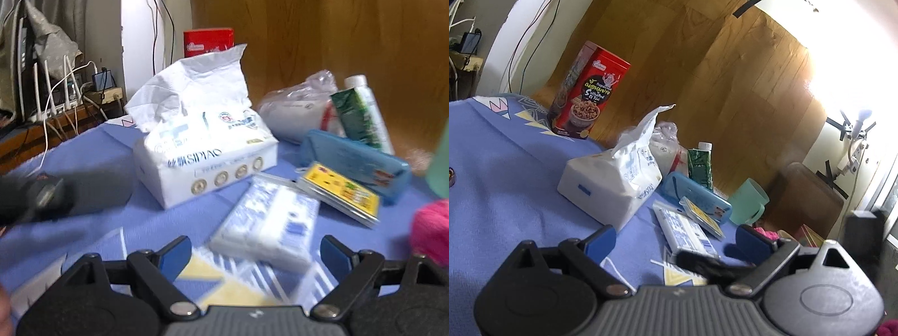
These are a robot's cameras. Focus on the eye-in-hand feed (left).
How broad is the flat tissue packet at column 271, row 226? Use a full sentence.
The real width of the flat tissue packet at column 271, row 226 is roughly 7.1 centimeters.

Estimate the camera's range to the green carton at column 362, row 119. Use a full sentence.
The green carton at column 362, row 119 sits 27.9 centimeters from the camera.

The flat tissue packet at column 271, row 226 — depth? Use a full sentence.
The distance between the lens and the flat tissue packet at column 271, row 226 is 19.0 centimeters.

